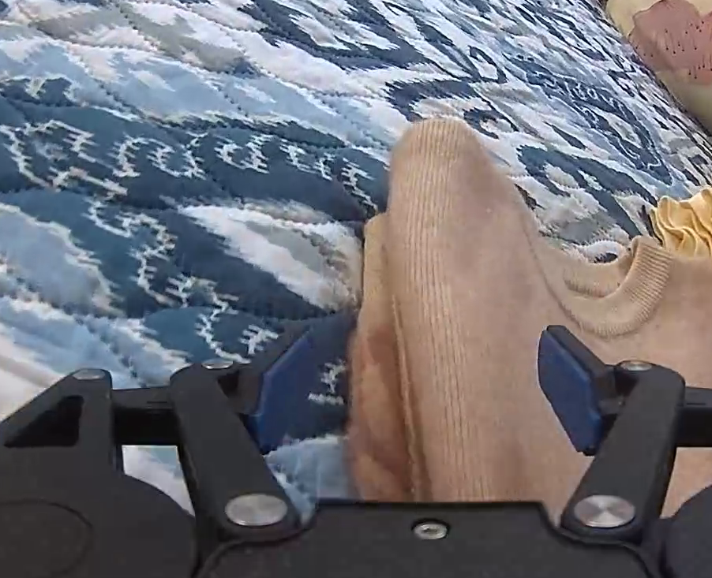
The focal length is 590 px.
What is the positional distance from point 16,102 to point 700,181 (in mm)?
658

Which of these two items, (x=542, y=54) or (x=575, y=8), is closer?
(x=542, y=54)

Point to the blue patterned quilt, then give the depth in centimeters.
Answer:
(114, 50), 22.5 centimeters

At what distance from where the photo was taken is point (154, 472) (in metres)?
0.144

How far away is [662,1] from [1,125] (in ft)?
3.095

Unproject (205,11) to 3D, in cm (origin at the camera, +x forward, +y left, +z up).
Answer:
(27.6, 8.2, 14.1)

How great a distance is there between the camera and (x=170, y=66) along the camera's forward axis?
238 mm

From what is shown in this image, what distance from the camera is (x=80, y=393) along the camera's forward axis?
9.1cm

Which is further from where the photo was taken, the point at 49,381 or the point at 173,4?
the point at 173,4

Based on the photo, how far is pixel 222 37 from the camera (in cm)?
27.3

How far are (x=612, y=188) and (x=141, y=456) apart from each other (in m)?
0.369

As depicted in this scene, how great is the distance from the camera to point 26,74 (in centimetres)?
19.2

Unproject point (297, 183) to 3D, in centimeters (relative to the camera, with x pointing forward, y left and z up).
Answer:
(23.8, 2.4, 4.3)

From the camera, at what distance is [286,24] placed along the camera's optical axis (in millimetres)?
307

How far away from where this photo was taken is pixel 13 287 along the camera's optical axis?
15.3cm

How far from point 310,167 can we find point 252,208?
0.131 ft

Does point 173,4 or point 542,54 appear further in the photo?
point 542,54

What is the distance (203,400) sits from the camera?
9.2cm

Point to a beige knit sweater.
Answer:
[469,285]
